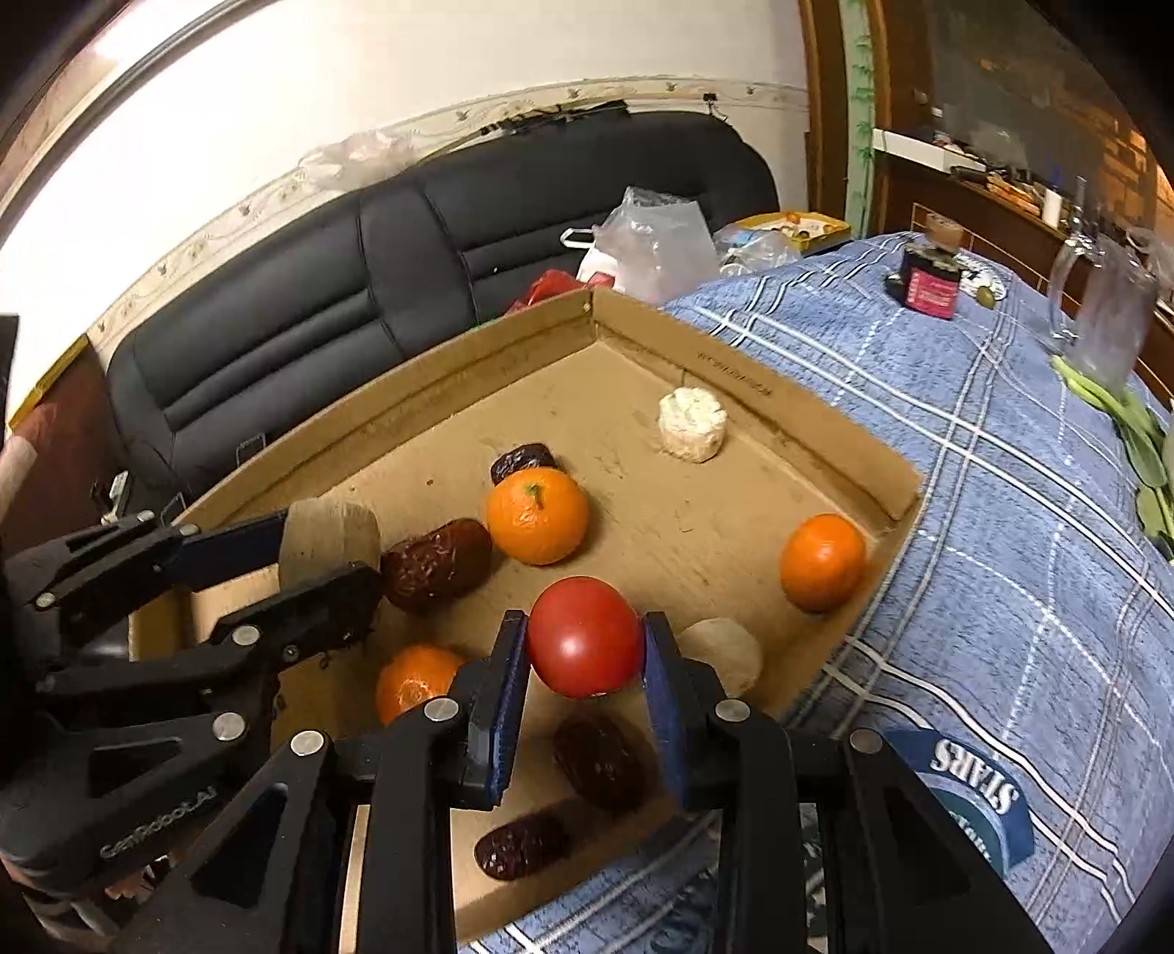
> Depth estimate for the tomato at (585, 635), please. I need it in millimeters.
105 millimeters.
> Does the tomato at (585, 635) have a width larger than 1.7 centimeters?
Yes.
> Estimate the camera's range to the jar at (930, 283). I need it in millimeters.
246 millimeters.
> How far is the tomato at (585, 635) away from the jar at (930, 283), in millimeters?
378 millimeters.
